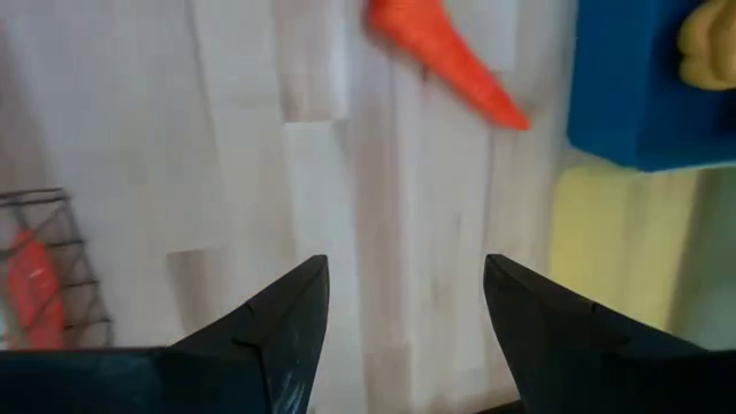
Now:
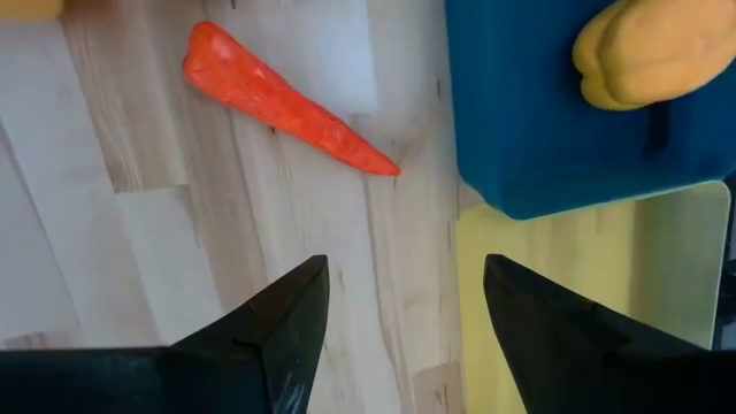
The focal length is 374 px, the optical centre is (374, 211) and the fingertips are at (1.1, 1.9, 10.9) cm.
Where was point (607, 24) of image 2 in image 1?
[720, 10]
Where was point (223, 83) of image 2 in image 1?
[413, 22]
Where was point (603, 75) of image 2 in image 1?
[710, 54]
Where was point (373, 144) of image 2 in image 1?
[510, 99]
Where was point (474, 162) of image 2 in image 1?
[591, 125]
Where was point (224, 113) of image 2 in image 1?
[386, 53]
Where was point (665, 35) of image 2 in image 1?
out of view
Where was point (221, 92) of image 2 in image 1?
[409, 31]
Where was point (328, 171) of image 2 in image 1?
[462, 121]
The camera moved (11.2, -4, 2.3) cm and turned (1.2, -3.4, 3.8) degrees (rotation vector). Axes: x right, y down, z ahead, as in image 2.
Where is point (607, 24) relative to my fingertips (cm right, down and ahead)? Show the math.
Same point in image 1: (720, 10)
Lens distortion: small
Corrected for the turn = (720, 10) rotated by (-1.2, 3.4, -3.8) degrees = (744, -15)
Disparity in x = 744 - 607 = 137 px
Pixels from centre = 744 - 374 = 370 px
Depth = (focal length × move right - pixels from centre × move ahead) / disparity = (374 × 11.2 - 370 × 2.3) / 137 = (4188.8 - 851) / 137 = 3337.8 / 137 = 24.4 cm
Right of the camera ≈ 15.5 cm
Down from the camera ≈ -12.4 cm
From the fingertips = (right, down, depth) - fingertips = (15.5, -12.4, 24.4) - (1.1, 1.9, 10.9) = (14.4, -14.3, 13.5) cm
Is that point where the fingertips would close? no
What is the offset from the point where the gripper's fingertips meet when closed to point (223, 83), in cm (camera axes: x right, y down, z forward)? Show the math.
Same point in image 1: (413, 22)
Lens distortion: small
Corrected for the turn = (413, 22) rotated by (-1.2, 3.4, -3.8) degrees = (423, 28)
Disparity in x = 423 - 223 = 200 px
Pixels from centre = 423 - 374 = 49 px
Depth = (focal length × move right - pixels from centre × move ahead) / disparity = (374 × 11.2 - 49 × 2.3) / 200 = (4188.8 - 112.7) / 200 = 4076.1 / 200 = 20.4 cm
Right of the camera = (x - centre x) × depth / focal length = (223 - 374) × 20.4 / 374 = -8.2 cm
Down from the camera = (y - centre y) × depth / focal length = (83 - 211) × 20.4 / 374 = -7.0 cm
From the fingertips = (right, down, depth) - fingertips = (-8.2, -7.0, 20.4) - (1.1, 1.9, 10.9) = (-9.3, -8.9, 9.5) cm
Is that point where the fingertips would close? no
